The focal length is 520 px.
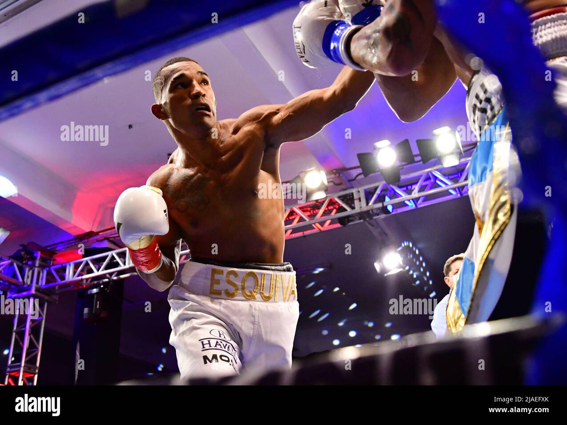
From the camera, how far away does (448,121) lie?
557 centimetres

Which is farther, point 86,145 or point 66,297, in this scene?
point 66,297

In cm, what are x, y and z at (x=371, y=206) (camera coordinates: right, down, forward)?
(91, -7, 538)

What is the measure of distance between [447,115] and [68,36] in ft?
14.7

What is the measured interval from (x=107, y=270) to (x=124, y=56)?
4.61 metres

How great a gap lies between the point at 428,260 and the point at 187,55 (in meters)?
4.55

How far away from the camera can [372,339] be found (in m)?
8.54

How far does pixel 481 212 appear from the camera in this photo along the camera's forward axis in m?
0.87

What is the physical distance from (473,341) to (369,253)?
6.96m

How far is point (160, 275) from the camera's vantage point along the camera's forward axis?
6.27 ft

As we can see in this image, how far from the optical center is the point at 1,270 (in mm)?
6361

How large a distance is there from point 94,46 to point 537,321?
67.4 inches

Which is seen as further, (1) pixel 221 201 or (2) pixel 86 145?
(2) pixel 86 145

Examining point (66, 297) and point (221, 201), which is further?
point (66, 297)

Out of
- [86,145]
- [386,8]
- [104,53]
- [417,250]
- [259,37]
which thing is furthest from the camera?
[417,250]

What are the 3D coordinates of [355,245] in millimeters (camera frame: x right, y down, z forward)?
(1002, 457, 7319)

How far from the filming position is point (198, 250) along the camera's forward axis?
1.93 m

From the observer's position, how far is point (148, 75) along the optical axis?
474 centimetres

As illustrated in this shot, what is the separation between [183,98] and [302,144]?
3835mm

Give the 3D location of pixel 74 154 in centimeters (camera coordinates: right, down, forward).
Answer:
(-242, -67, 606)

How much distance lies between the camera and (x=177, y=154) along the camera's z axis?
2151 millimetres

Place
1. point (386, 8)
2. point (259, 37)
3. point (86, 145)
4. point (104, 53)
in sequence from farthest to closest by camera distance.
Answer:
point (86, 145)
point (259, 37)
point (104, 53)
point (386, 8)

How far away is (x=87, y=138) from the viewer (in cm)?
573
